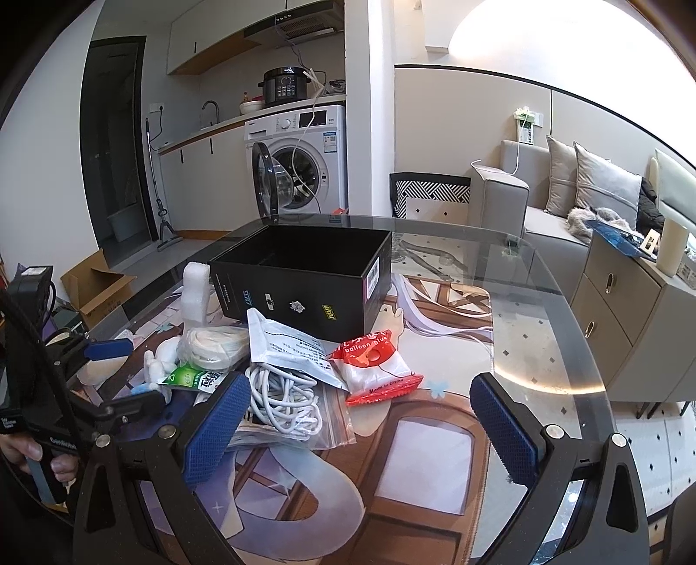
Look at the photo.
If I'm looking through this camera, how far away is the surface at 232,154, in centimetres? Format: JSON
Answer: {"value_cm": 141.6}
Tell me how far it is between the surface at 491,337 and the surface at 383,174. Report lengths in centimetres. Format: JSON
Answer: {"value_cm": 139.2}
I want to know how far the surface at 536,130 is from the surface at 478,383. Report lengths in centimetres. Format: JSON
Answer: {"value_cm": 184.3}
What depth would a depth sensor at the camera report for the surface at 541,161, in centimetres? Format: JSON
Answer: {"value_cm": 114.6}
Seen from the camera, which is farther off, the surface at 491,337 or the surface at 404,110? Format: JSON
Answer: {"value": "surface at 404,110"}
